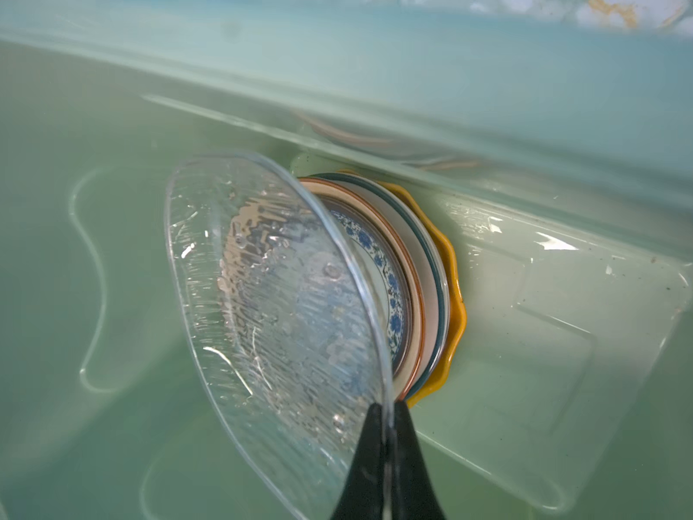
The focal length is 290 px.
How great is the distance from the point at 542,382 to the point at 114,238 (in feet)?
0.995

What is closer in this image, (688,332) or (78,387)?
(688,332)

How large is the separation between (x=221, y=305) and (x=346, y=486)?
0.118m

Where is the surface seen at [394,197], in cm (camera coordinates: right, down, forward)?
(3.6, -4.2, 20.4)

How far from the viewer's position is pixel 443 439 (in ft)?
0.819

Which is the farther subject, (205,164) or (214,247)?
(214,247)

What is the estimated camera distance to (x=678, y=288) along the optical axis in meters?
0.156

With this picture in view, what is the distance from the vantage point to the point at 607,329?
17.8 cm

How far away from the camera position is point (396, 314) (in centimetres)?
19.8

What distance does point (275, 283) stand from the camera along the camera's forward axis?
0.139 m

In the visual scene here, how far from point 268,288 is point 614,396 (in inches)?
9.26

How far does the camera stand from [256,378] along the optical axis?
0.162 m

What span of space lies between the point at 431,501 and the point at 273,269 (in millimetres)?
102

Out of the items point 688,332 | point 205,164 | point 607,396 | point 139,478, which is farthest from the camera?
point 139,478

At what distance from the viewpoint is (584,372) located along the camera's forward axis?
0.189 meters

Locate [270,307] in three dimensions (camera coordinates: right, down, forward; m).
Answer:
(-0.036, 0.021, 0.145)

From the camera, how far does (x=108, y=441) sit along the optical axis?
220 mm
